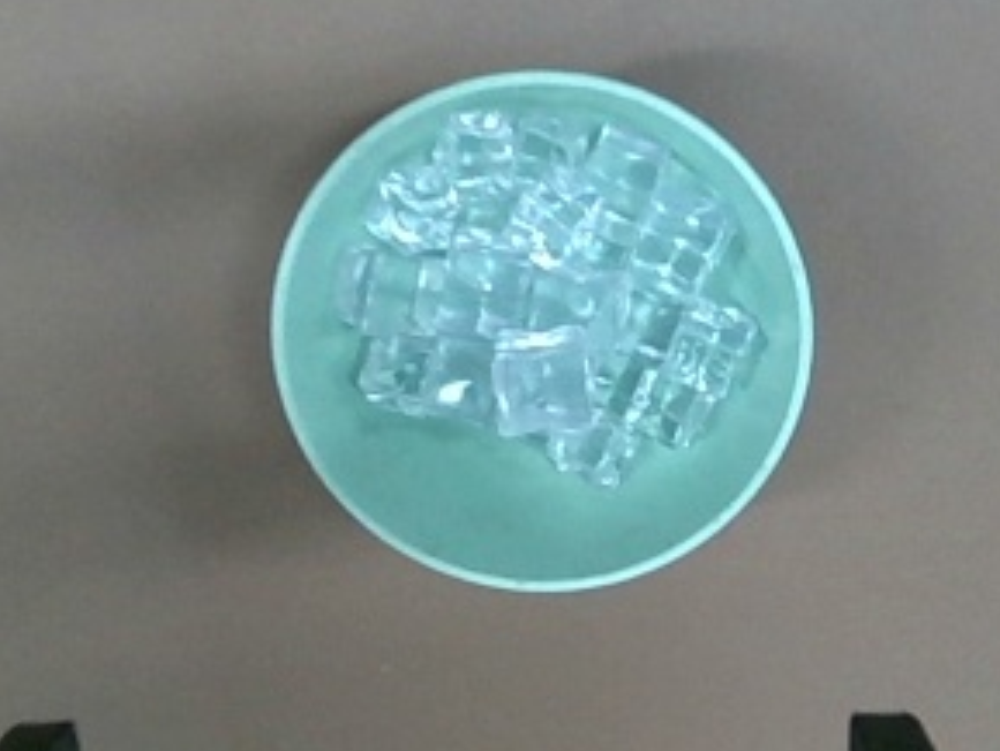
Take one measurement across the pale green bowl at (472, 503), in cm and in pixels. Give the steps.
Actual size ≈ 13.4 cm
Edge pixels: (275, 332), (811, 332)
Apparent size = 811 − 275 = 536 px
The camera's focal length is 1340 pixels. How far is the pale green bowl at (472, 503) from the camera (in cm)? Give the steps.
Depth = focal length × actual size / apparent size = 1340 × 13.4 / 536 = 33.5 cm
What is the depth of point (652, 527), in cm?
35.6
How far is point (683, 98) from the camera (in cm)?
37.5
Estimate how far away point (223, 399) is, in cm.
39.8
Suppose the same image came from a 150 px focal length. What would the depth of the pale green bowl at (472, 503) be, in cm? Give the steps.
Depth = focal length × actual size / apparent size = 150 × 13.4 / 536 = 3.8 cm
